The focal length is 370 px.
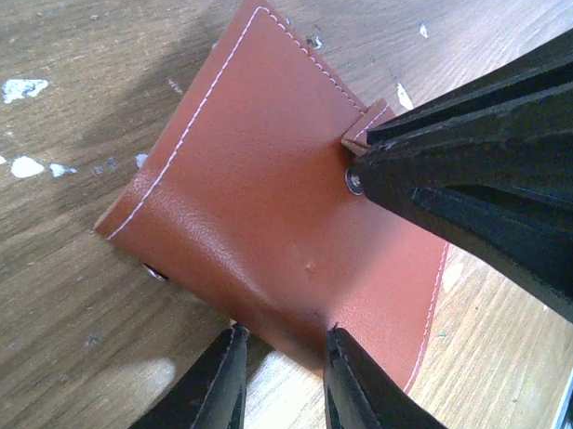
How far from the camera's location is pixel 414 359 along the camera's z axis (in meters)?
0.12

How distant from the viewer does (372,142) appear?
9.7 centimetres

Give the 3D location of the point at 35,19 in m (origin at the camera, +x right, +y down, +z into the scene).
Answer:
(-0.052, -0.041, 0.075)

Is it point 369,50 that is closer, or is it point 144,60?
point 144,60

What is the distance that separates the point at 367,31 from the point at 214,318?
115mm

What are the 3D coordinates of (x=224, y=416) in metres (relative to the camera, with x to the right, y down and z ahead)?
(-0.013, 0.042, 0.075)

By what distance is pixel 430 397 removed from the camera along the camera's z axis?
148 mm

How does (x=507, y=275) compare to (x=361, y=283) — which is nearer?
(x=507, y=275)

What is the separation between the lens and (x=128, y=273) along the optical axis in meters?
0.08

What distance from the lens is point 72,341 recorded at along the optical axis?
7.5 cm

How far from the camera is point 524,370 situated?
0.20 meters

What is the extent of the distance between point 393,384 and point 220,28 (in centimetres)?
9.6

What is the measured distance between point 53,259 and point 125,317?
0.02 metres

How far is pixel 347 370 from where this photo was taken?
0.07 metres

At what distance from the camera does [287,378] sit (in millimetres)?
107

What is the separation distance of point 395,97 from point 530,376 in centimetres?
17.8

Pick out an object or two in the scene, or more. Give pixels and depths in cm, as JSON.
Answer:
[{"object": "card holder", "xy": [254, 208], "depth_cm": 8.5}]

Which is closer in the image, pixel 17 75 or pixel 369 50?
pixel 17 75
